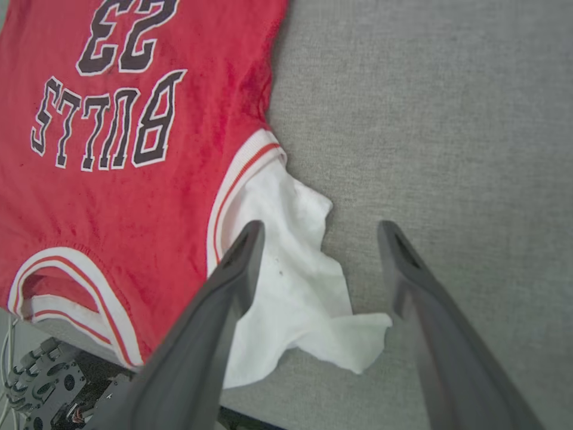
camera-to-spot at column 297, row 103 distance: 17 cm.
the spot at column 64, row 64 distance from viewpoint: 26 cm.
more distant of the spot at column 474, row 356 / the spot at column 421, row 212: The spot at column 421, row 212.
